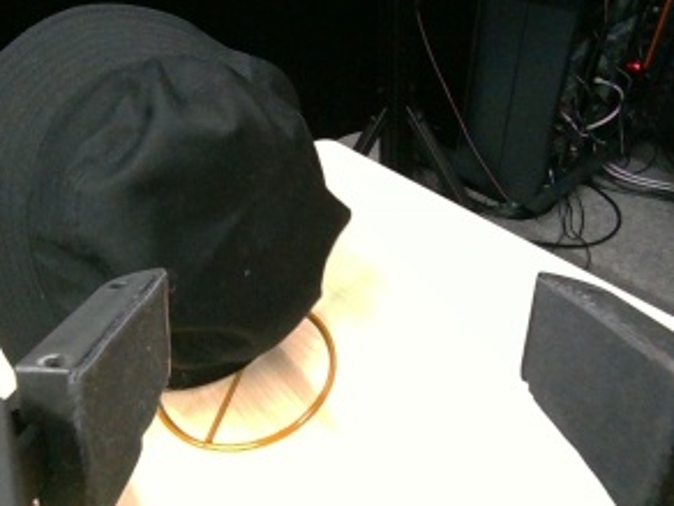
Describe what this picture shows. A black bucket hat sits on a gold wire stand on a pale table, between two dark gripper fingers, with cables and dark equipment in the background.
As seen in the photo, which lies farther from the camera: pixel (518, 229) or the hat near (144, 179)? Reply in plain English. Comparing pixel (518, 229) with the hat near (144, 179), the object at greater depth is pixel (518, 229).
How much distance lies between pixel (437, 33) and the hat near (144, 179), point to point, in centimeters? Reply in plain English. In the real scene, pixel (437, 33) and the hat near (144, 179) are separated by 137.8 centimetres, point to point.
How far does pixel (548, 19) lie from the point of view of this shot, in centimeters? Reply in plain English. From the lens, pixel (548, 19) is about 120.3 centimetres away.
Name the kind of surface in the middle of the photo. A pale tabletop
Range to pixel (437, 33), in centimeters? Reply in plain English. The camera is separated from pixel (437, 33) by 141.8 centimetres.
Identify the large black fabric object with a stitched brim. It is a bucket hat.
